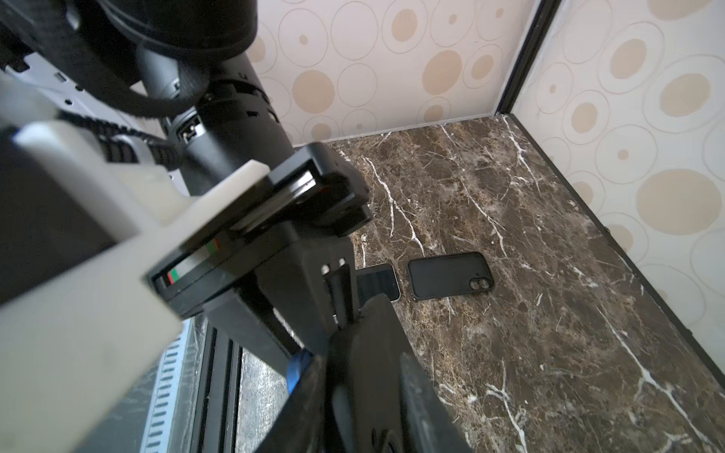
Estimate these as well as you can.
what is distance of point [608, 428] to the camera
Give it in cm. 34.7 cm
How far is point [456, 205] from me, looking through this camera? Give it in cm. 55.5 cm
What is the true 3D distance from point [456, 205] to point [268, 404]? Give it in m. 0.484 m
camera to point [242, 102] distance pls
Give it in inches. 5.0 in
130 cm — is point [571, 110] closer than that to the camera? Yes
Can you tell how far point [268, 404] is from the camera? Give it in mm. 373 mm
